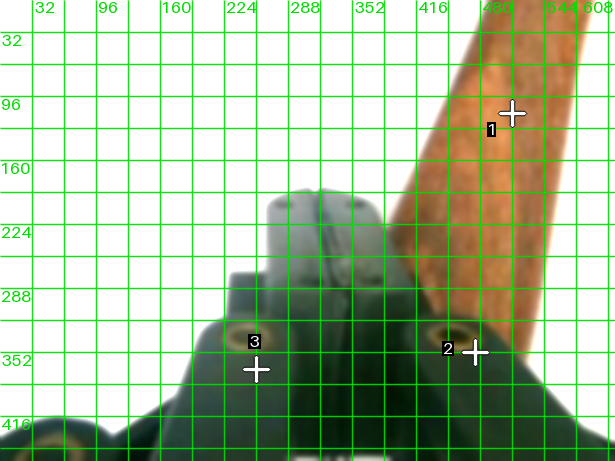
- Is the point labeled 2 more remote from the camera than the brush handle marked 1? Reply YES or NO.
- NO.
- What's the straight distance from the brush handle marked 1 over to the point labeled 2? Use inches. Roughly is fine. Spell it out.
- Two inches.
